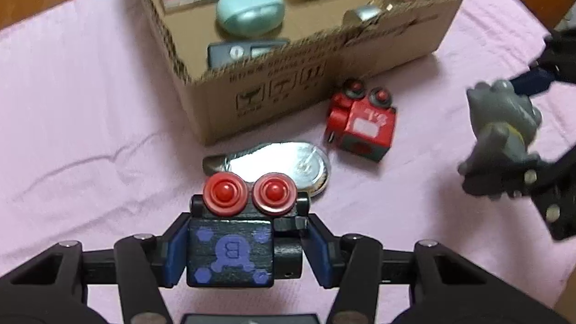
If each half of the frame held a separate inventory, which half's inventory, right or left, would be missing the pink cloth near (75, 142)?
Answer: right
For the pink cloth near (75, 142) to come late in a sideways sweep across the picture, which side should the sweep start on, right or left?
Answer: right
